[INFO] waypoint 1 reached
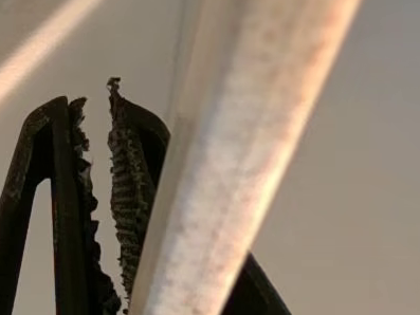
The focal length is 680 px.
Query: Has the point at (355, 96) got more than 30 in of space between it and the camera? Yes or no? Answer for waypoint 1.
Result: No.
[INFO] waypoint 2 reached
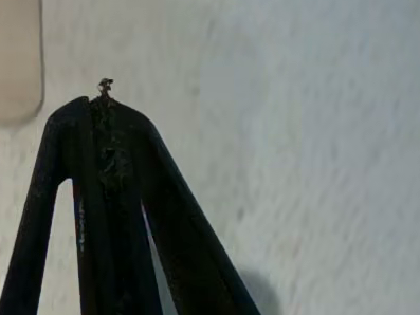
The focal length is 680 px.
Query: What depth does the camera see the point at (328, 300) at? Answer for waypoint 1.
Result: About 12.5 in.
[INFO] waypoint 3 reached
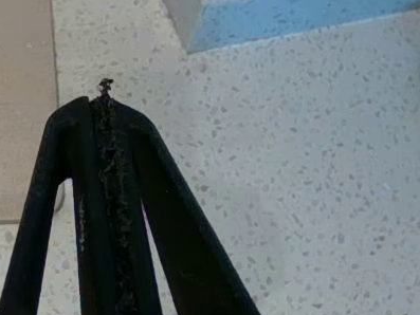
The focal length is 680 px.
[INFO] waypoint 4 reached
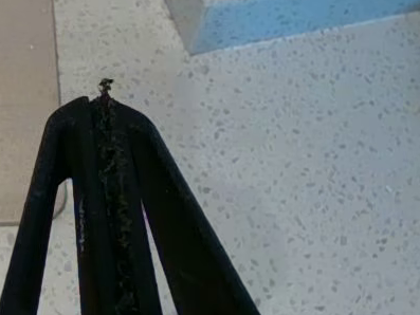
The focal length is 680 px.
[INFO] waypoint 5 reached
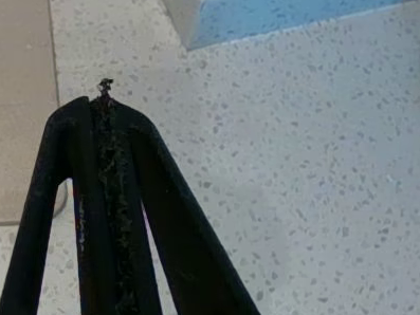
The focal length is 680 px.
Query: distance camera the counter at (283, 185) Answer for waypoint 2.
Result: About 12.2 in.
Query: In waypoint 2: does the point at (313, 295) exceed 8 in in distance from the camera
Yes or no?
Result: Yes.
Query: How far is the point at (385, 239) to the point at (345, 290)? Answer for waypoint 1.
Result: About 1.4 in.
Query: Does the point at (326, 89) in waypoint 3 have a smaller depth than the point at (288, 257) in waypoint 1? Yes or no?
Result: No.
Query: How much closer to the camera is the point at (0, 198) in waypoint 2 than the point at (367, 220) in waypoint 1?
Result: 3.1 in.
